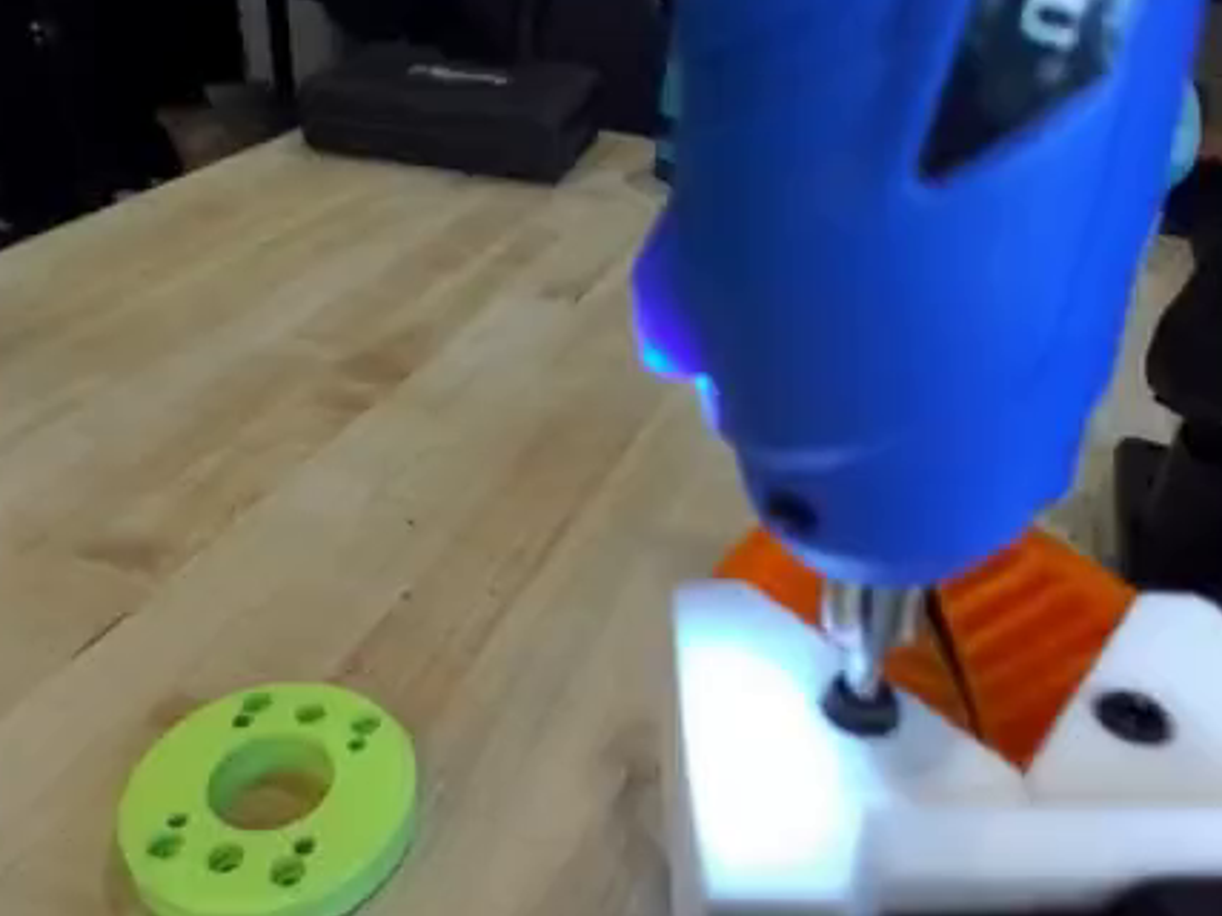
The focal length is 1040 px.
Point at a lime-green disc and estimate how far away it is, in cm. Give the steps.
Location: (233, 883)
Opposite edges: (118, 812), (413, 812)
Size in the image = 413 - 118 = 295 px
Real size ≈ 8.8 cm
Distance = focal length · real size / size in the image = 1040 · 8.8 / 295 = 31.0 cm
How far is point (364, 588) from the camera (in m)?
0.436
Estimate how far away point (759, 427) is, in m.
0.119
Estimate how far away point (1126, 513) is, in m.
0.514
